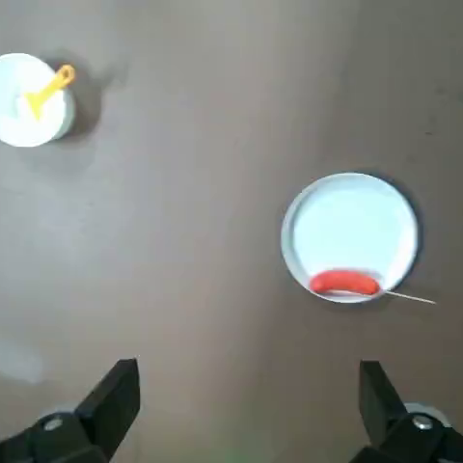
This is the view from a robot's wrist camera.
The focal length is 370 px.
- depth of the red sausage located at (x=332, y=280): 0.519 m
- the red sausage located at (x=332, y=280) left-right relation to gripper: right
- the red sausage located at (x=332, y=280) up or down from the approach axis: down
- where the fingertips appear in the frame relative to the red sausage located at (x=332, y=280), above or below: below
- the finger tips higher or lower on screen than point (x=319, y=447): higher
